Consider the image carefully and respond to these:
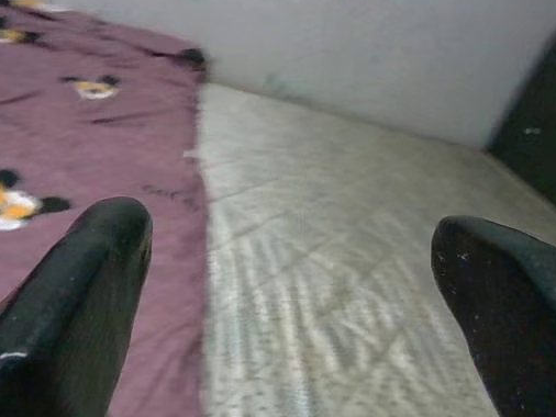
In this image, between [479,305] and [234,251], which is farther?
[234,251]

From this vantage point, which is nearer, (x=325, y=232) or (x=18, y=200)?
(x=18, y=200)

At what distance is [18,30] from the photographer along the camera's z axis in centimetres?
105.0

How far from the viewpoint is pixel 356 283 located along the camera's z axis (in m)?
0.739

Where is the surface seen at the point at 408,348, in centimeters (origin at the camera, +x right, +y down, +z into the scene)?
(18.6, 20.1, 65.1)

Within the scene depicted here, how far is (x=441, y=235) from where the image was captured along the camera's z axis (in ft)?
0.331

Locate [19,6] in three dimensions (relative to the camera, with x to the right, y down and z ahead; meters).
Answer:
(-0.670, -0.524, 1.124)

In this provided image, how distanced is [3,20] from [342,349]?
3.589ft

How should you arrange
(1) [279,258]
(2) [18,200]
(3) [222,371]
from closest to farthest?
(3) [222,371] → (2) [18,200] → (1) [279,258]

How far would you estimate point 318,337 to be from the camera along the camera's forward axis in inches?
24.04

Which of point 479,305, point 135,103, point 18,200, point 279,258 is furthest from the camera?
point 135,103

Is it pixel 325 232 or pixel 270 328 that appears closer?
pixel 270 328

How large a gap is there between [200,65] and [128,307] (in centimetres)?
124.1

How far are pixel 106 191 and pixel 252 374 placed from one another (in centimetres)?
36.3

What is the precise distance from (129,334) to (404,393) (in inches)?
22.30

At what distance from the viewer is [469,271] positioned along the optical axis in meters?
0.089

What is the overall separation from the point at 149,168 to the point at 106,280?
742 mm

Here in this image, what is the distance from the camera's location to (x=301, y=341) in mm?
593

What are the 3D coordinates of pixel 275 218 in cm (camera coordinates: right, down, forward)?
(-0.6, 2.0, 82.3)

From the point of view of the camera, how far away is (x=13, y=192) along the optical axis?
0.623m

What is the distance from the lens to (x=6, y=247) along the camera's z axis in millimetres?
537

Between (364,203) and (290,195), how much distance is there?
184 millimetres

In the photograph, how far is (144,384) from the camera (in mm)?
443
